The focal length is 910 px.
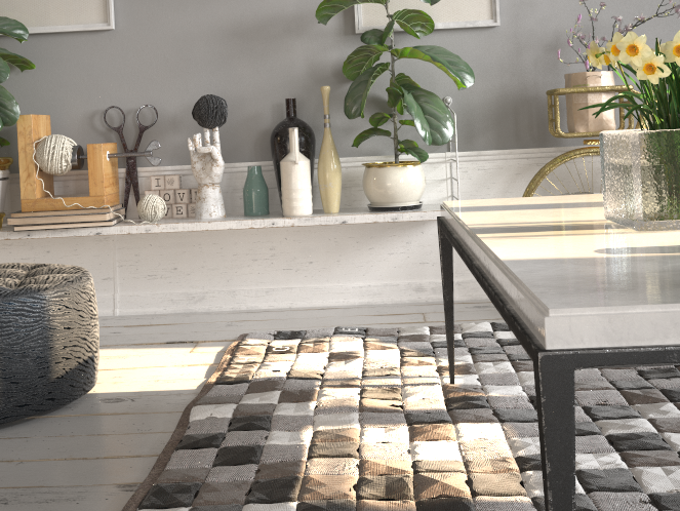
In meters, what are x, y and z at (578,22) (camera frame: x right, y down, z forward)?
(0.92, -0.89, 3.41)

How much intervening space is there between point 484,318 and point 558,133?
2.43ft

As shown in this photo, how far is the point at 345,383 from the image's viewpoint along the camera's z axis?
252cm

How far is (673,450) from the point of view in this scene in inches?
76.5

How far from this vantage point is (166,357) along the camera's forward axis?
300 centimetres

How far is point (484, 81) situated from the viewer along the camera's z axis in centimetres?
360

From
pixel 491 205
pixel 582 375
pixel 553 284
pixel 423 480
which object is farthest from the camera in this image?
pixel 582 375

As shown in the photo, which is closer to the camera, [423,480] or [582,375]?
[423,480]

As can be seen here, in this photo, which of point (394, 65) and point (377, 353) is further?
point (394, 65)

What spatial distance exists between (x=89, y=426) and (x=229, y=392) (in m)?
0.37

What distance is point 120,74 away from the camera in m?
3.64

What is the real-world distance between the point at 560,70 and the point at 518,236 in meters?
2.18

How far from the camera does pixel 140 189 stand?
3.70m

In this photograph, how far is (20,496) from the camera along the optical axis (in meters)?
1.92

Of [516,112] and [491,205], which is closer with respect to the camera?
[491,205]

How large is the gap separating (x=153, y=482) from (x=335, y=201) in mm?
1709

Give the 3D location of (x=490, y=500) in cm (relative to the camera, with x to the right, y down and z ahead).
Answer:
(27, 44, 172)

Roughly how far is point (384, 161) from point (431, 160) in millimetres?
190

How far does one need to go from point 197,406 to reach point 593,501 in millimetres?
1058

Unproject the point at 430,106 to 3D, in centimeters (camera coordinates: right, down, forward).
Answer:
(33, -55, 332)

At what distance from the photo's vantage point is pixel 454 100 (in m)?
3.61

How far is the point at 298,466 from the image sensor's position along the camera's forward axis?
1931 mm

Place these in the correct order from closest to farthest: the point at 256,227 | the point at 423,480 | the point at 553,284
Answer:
the point at 553,284
the point at 423,480
the point at 256,227
